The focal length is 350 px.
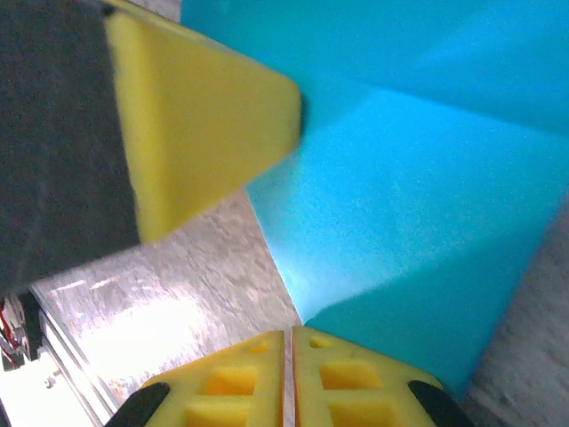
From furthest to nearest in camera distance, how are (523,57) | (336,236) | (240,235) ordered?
(240,235), (336,236), (523,57)

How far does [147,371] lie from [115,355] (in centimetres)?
3.7

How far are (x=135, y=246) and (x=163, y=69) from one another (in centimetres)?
2.9

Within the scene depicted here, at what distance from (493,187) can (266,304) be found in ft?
0.220

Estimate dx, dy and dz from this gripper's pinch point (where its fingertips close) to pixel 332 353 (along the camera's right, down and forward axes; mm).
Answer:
(9, -5, -18)

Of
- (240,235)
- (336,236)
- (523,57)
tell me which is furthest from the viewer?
(240,235)

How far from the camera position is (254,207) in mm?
93

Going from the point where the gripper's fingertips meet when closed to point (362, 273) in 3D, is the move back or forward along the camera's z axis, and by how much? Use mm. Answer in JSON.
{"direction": "back", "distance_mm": 18}

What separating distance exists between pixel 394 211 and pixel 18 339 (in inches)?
15.01

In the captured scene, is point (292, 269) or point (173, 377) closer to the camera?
point (173, 377)

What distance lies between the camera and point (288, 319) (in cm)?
9.6

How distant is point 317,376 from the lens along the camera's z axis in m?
0.066

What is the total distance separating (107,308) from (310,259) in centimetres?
14.8

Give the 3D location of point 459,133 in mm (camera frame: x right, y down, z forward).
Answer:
(29, -14, 59)

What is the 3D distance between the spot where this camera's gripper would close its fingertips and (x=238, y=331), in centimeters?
2.5

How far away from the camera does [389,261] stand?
71 millimetres

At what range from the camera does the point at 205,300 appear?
0.396 feet

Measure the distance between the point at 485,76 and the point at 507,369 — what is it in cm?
5.1

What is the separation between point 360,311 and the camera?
7.8cm

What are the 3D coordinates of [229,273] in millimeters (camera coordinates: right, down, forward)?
(-18, 19, 109)

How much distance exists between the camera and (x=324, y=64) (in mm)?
72

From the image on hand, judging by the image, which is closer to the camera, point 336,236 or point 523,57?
point 523,57

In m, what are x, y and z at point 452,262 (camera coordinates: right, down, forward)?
(0.031, 0.009, 0.063)

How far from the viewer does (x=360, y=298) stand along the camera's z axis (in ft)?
0.253

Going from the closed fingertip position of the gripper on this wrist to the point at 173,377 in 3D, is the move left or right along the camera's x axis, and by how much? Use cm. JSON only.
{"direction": "left", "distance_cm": 2.3}

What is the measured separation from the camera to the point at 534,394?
0.198 feet

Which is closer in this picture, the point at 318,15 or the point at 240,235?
the point at 318,15
